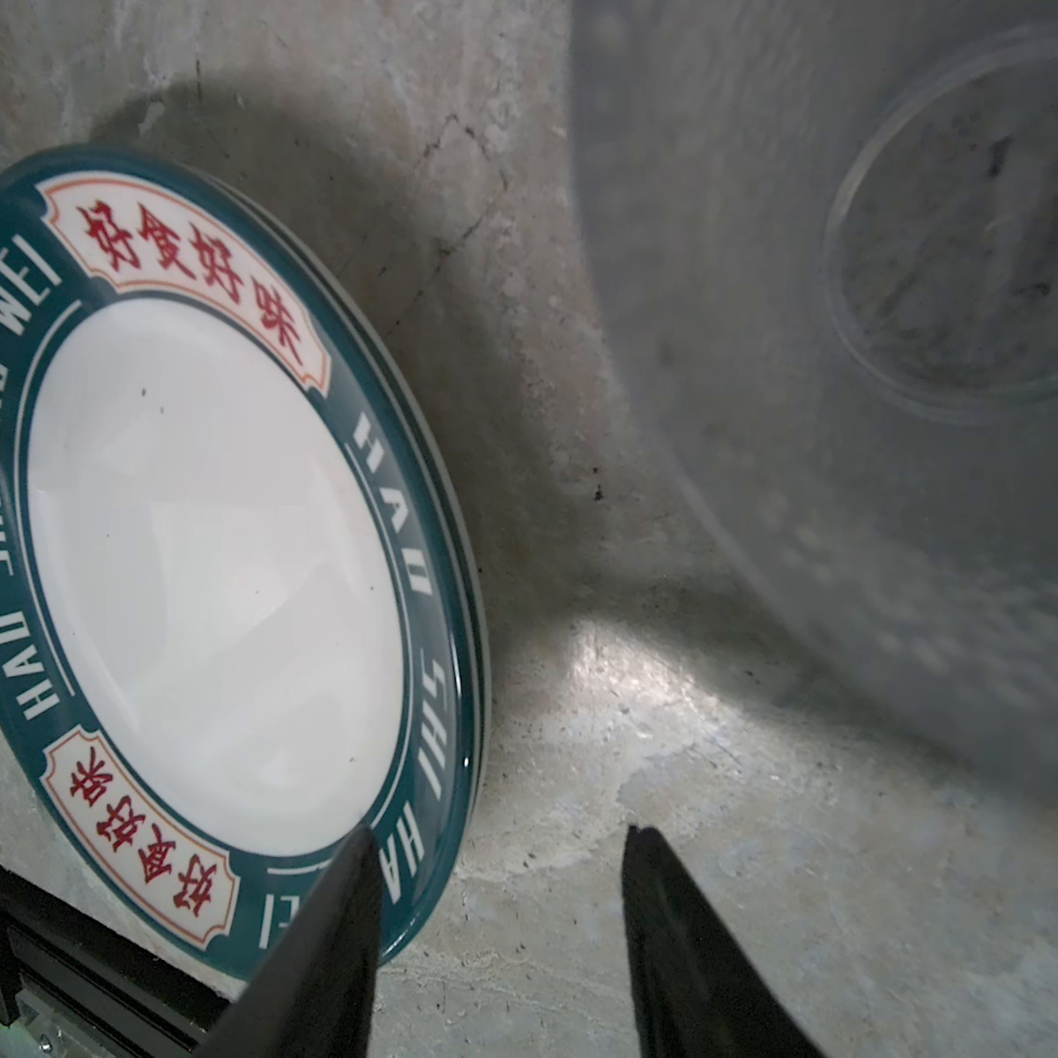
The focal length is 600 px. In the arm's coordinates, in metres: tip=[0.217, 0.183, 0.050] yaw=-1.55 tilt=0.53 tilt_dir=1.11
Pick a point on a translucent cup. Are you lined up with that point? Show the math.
Translucent cup: at (1020, 231)
Spot straight below the gripper: (585, 718)
Gap right in the image ≈ 0.062 m
Gap up in the image ≈ 0.088 m
Image right, in the arm's axes = (cos(yaw), sin(yaw)) = (cos(-1.55), sin(-1.55)) = (0.021, -1.000)
Image up, in the arm's axes = (-sin(yaw), cos(yaw)) = (1.000, 0.021)
Move = gap right · image right + gap up · image up = 0.062 · (0.021, -1.000) + 0.088 · (1.000, 0.021) = (0.089, -0.060) m
Goal = tip + move = (0.217, 0.183) + (0.089, -0.060) = (0.306, 0.123) m
Distance to move = √(0.089² + (-0.060)²) = 0.107 m
Lined up (within 0.02 m)? 0.107 ≥ 0.02, so no
